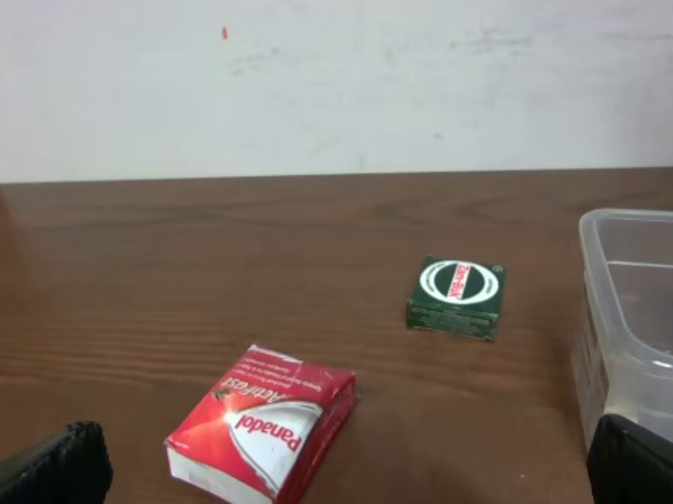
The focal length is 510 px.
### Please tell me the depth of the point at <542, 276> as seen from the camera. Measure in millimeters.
413 mm

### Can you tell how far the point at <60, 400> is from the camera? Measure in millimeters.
336 mm

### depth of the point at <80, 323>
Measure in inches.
16.1 in

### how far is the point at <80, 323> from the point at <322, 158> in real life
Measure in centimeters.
33.1 cm

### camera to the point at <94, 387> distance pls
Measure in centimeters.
34.4 cm

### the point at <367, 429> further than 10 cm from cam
yes

